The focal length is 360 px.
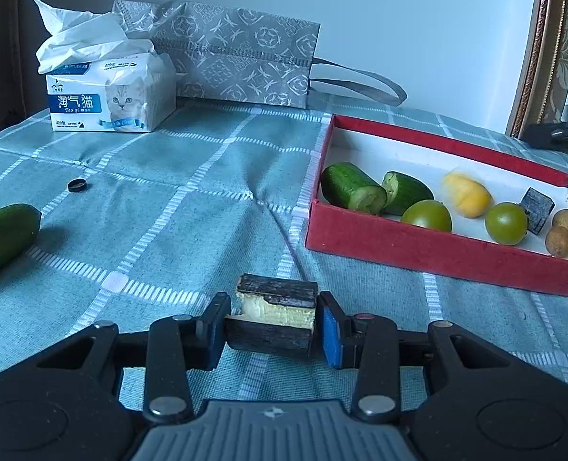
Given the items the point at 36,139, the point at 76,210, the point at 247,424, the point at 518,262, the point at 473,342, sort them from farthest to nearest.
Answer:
the point at 36,139 > the point at 76,210 > the point at 518,262 > the point at 473,342 > the point at 247,424

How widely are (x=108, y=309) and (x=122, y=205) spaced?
0.097 metres

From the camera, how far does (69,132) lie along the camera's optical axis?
1.097ft

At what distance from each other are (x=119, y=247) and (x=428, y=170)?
0.294m

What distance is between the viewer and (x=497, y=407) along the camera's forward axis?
0.180 ft

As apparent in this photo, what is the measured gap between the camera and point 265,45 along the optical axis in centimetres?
41.4

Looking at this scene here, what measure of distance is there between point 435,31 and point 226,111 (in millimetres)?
497

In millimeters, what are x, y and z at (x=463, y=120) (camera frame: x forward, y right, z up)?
(693, 401, 241)

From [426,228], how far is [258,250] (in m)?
0.100

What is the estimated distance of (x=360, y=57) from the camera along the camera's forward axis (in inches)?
26.13

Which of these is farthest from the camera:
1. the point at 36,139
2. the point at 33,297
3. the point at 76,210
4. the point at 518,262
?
the point at 36,139

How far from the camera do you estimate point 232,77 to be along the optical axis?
0.421 m

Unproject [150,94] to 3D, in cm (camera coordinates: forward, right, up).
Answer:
(32.4, -13.5, 13.7)

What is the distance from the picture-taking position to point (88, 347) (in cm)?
8.1

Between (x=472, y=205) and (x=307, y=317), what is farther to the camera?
(x=472, y=205)

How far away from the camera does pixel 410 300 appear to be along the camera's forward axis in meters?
0.194

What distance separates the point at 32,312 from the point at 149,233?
0.299ft

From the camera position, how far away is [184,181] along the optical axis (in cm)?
27.3

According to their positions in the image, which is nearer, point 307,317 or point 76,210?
point 307,317

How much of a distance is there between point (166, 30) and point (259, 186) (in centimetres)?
28.4

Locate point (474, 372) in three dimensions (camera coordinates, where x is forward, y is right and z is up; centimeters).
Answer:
(6.6, 4.2, -3.1)

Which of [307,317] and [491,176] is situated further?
[491,176]

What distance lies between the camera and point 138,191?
25.3 centimetres
